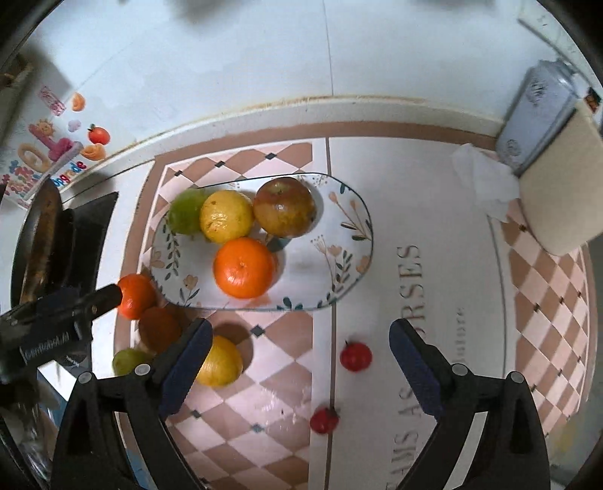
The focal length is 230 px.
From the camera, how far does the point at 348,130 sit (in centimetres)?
30.9

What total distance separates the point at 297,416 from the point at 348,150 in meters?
0.340

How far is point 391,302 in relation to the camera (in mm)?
230

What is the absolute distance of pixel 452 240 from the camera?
0.239 meters

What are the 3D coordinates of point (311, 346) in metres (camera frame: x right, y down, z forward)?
(0.012, 0.094, 0.230)

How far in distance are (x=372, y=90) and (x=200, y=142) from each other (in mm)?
294

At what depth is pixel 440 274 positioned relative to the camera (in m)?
0.230

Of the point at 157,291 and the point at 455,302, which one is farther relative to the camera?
the point at 157,291

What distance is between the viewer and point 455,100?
0.241 metres

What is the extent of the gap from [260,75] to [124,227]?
334 millimetres

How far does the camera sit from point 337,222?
10.08 inches

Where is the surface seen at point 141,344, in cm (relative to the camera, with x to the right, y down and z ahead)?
(-22.5, 12.6, 25.6)

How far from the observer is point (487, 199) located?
0.239 metres

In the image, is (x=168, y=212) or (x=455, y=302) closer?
(x=455, y=302)

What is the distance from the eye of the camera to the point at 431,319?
21.7 cm

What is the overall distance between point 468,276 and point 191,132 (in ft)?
1.505

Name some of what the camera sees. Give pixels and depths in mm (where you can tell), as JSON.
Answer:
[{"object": "beige block", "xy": [558, 189]}, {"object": "crumpled tissue", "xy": [482, 181], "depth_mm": 243}, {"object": "floral plate", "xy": [339, 271], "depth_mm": 236}, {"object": "lemon", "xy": [221, 362], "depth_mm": 193}, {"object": "orange", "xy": [244, 267], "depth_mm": 207}, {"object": "grey container", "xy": [535, 113]}]
